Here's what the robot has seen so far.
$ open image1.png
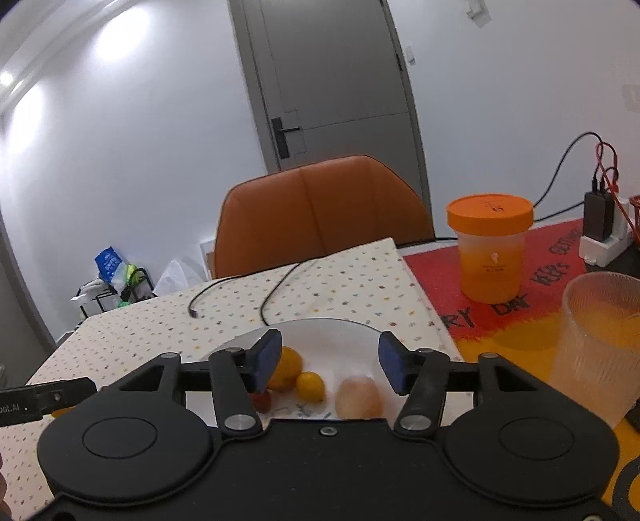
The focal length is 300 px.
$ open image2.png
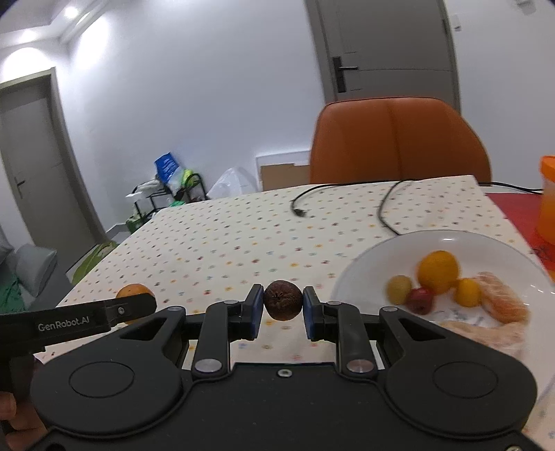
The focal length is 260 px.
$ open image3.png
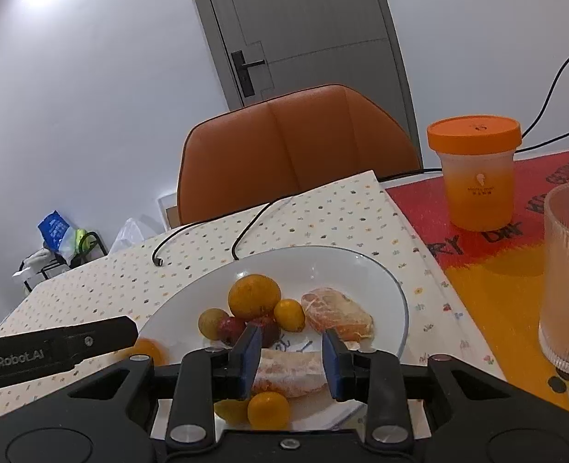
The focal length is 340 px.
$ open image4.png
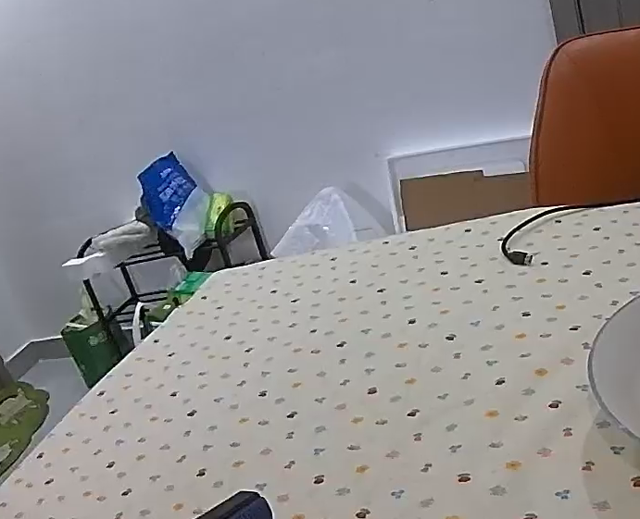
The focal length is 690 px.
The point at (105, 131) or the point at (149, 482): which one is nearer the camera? the point at (149, 482)
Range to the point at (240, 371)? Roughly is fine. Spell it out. fifty-four centimetres
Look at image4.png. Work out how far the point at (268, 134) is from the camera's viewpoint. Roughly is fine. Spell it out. two hundred seven centimetres
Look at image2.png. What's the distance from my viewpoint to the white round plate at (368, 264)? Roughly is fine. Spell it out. twenty-three centimetres
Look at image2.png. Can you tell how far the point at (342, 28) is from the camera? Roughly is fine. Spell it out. one hundred eighteen centimetres
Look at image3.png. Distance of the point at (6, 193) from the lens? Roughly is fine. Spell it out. one hundred seventy-three centimetres
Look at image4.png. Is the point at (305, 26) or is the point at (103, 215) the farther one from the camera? the point at (103, 215)
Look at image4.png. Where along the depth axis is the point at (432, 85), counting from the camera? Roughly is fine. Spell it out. one hundred eighty-four centimetres
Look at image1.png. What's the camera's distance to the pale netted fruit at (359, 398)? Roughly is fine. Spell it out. twenty centimetres
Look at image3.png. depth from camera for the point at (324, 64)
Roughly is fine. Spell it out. one hundred fifty-two centimetres
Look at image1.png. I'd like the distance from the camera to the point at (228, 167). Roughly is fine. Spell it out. one hundred fifty-seven centimetres
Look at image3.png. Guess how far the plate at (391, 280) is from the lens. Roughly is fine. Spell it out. twenty-three centimetres
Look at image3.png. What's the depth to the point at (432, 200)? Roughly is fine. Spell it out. forty-one centimetres
